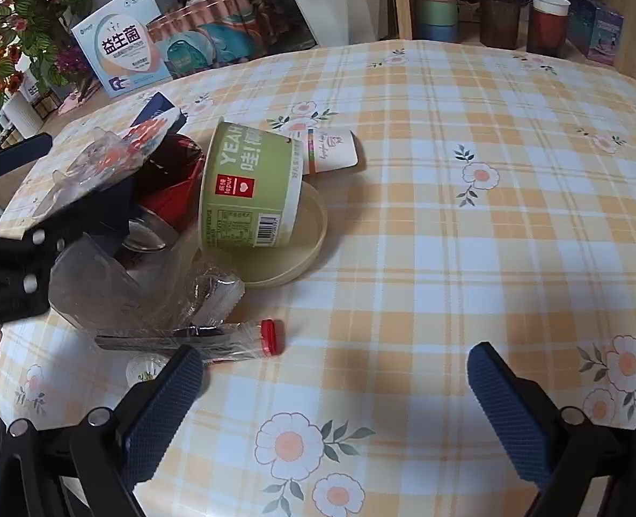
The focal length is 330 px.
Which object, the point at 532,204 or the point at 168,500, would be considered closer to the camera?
the point at 168,500

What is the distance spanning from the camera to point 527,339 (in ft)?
0.529

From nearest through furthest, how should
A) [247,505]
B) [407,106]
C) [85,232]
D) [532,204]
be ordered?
[247,505]
[85,232]
[532,204]
[407,106]

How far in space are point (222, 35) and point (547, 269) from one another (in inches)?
21.49

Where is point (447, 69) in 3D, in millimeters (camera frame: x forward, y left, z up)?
(333, -155, 230)

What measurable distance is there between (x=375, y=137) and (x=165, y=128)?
0.587 ft

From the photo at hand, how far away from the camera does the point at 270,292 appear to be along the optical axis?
0.217 m

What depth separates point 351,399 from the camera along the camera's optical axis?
169 millimetres

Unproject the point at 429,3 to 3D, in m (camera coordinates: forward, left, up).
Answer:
(0.359, -0.157, 0.376)

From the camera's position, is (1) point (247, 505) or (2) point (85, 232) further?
(2) point (85, 232)

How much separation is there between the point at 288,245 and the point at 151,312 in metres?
0.105

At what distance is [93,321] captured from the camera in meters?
0.189

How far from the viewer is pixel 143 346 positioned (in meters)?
0.185

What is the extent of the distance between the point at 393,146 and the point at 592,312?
0.206 metres

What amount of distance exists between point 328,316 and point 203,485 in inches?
5.22

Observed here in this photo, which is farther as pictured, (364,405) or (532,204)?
(532,204)

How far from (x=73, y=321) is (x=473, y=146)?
343 mm

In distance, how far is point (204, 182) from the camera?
16.3cm

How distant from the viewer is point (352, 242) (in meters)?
0.224

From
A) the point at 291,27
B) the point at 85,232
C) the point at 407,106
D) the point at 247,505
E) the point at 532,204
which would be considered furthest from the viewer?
the point at 291,27

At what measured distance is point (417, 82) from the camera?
1.060ft

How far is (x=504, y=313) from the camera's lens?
0.569ft

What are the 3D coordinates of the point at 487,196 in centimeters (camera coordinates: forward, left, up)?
(22.1, -12.6, 4.7)
